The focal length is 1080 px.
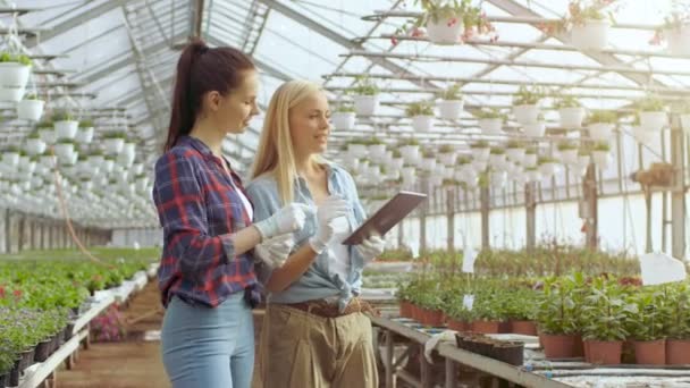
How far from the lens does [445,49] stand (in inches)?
474

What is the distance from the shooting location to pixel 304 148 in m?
2.39

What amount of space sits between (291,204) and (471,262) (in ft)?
9.42

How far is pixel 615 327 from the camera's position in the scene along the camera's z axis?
3.67 meters

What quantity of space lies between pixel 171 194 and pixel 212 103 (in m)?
0.22

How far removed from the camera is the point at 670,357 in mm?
3674

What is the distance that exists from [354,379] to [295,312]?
191 millimetres

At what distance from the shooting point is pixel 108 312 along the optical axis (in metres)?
10.6

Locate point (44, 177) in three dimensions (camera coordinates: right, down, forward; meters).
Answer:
(-6.30, -0.35, 22.67)

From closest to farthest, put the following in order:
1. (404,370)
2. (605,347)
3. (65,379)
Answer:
(605,347) → (404,370) → (65,379)

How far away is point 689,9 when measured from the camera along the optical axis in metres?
6.79

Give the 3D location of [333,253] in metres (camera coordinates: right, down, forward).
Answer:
(-0.03, 0.13, 2.37)

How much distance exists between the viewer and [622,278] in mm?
5762

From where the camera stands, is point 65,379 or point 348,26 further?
point 348,26

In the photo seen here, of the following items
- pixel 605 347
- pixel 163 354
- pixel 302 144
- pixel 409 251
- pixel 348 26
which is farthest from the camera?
pixel 409 251

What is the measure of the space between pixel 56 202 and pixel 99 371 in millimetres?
23069

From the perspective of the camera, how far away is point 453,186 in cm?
2450

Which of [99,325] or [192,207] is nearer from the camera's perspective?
[192,207]

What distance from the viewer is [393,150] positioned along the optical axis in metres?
16.1

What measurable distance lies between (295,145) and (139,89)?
1762 cm

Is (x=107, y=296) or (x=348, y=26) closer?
(x=107, y=296)

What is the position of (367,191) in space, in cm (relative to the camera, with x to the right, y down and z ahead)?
(65, -8, 3156)

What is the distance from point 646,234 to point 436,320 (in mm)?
9478
